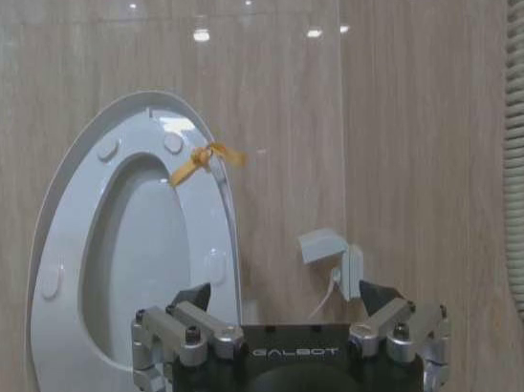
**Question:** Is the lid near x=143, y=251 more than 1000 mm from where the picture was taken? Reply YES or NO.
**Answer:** NO

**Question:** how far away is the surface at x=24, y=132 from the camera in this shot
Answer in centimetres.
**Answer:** 90.0 cm

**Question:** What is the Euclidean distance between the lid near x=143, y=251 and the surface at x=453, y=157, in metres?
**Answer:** 0.566 m

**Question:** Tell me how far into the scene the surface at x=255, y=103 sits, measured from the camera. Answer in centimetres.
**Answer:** 91.5 cm

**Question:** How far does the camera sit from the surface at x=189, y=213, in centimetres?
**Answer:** 58.9 cm

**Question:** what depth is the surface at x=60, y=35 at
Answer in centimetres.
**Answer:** 89.9 cm

